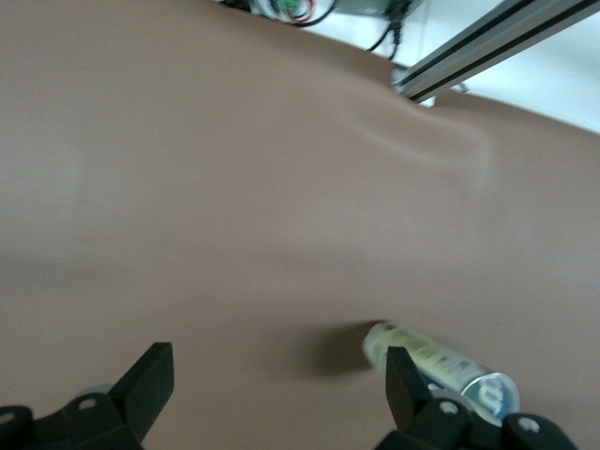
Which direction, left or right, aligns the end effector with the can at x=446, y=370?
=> right
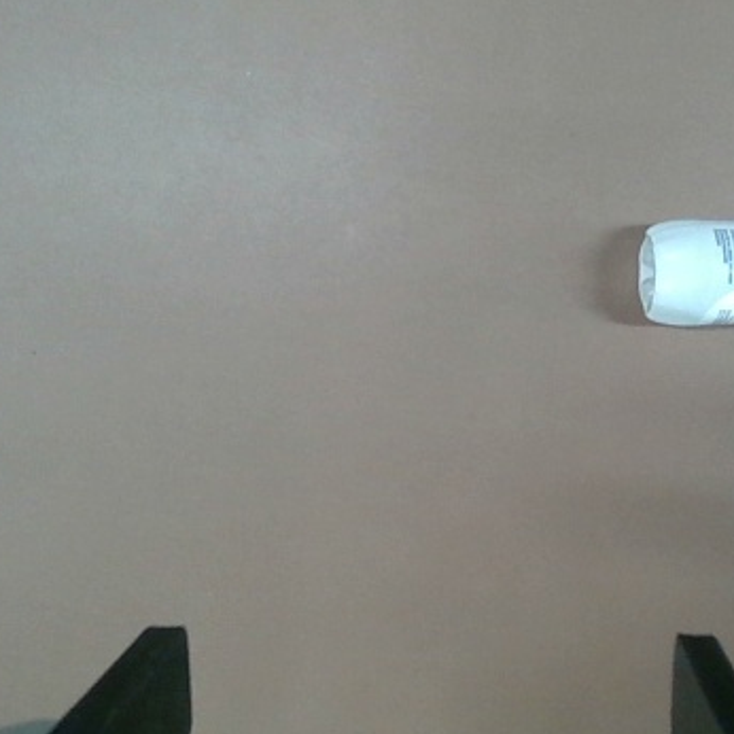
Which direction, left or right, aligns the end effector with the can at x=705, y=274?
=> right
